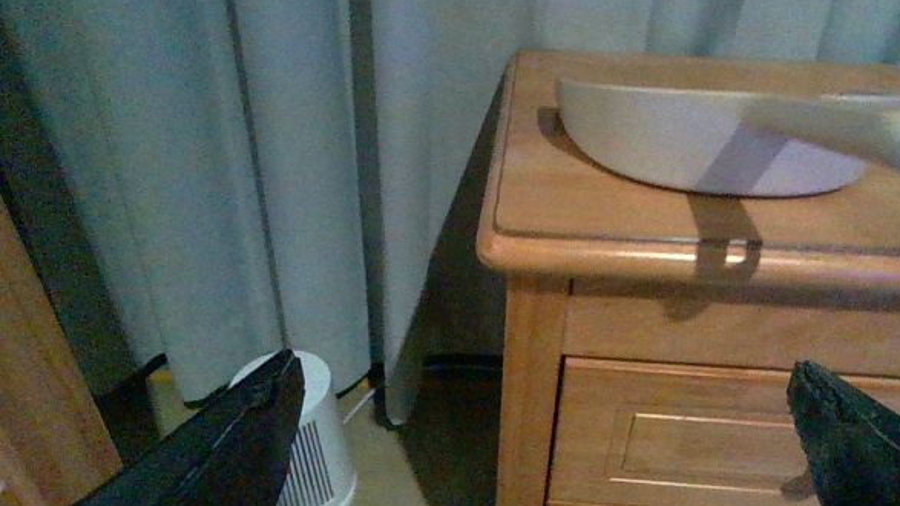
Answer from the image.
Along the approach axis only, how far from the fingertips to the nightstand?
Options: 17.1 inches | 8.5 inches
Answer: 8.5 inches
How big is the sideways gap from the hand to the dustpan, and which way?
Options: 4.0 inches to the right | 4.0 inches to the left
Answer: 4.0 inches to the right
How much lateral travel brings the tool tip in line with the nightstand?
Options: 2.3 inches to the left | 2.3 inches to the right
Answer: 2.3 inches to the right
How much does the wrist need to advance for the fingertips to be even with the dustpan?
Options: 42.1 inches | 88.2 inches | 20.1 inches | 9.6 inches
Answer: 9.6 inches
